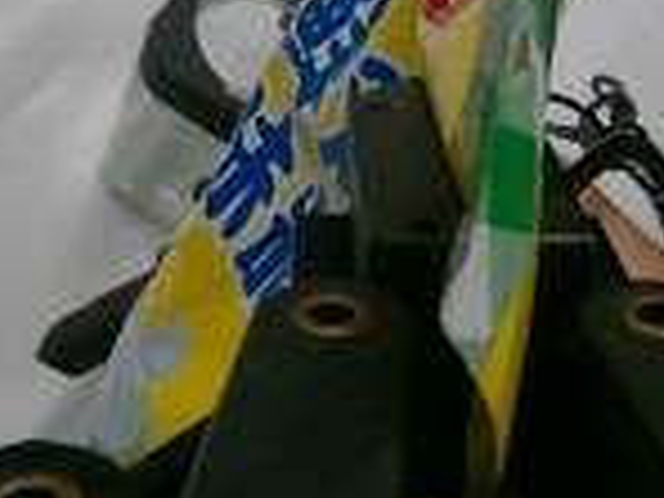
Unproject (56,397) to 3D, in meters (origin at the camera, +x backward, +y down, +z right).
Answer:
(-0.319, 0.047, -0.088)

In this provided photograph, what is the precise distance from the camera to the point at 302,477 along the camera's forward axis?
0.061 metres

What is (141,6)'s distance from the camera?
1.312 feet

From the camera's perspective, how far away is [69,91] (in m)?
0.369

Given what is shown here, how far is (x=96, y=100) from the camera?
372mm

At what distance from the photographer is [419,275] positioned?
0.278 feet

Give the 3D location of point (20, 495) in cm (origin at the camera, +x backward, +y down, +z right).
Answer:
(-6.2, 1.5, -1.9)

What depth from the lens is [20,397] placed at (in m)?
0.314

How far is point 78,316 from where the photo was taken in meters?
0.292

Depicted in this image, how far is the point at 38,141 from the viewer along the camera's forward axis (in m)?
0.355

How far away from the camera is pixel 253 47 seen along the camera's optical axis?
31.1 centimetres

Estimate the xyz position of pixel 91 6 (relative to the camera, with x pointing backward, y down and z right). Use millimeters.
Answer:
(-391, -99, -98)
